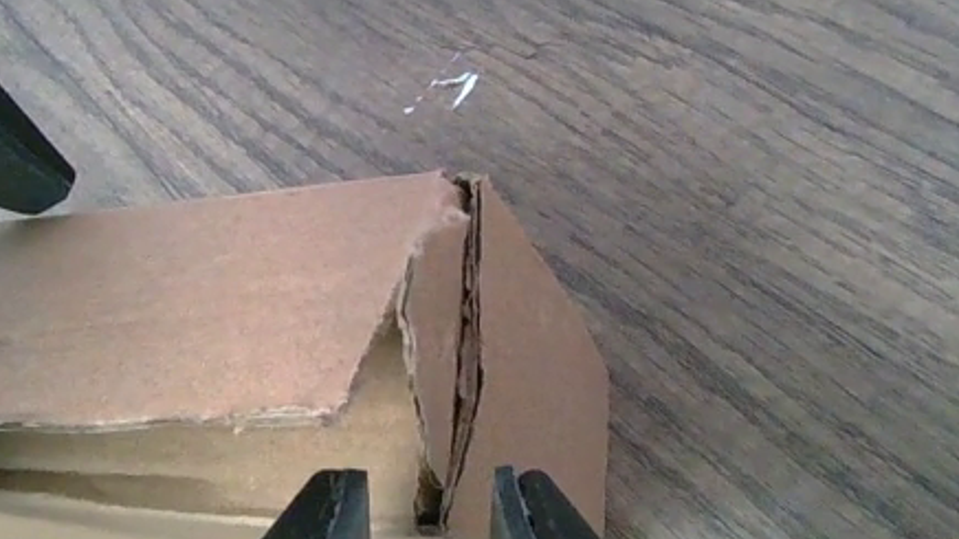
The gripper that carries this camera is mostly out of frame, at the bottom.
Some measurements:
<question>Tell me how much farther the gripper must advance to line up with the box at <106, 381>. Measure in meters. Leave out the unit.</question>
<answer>0.012</answer>
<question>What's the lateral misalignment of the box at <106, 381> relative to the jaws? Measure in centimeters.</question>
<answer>left: 3.9</answer>
